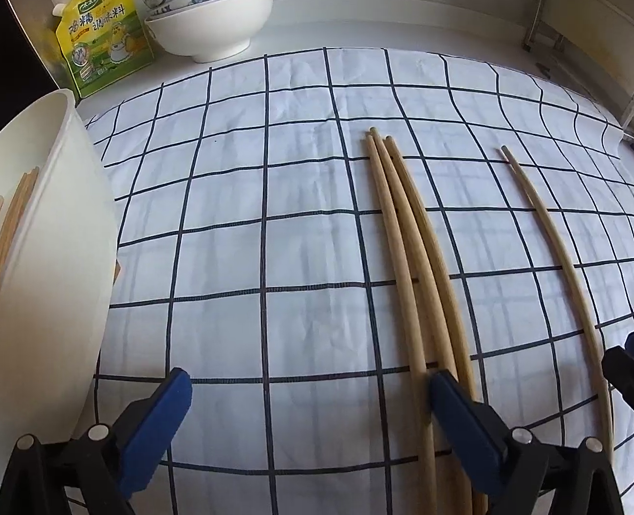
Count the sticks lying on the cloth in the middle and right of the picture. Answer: There are four sticks lying there.
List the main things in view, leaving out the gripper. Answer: Wooden sticks, checked cloth, white container, white bowl, yellow-green pouch
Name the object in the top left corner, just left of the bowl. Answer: It is a yellow and green printed pouch.
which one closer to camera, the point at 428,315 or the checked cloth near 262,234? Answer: point at 428,315
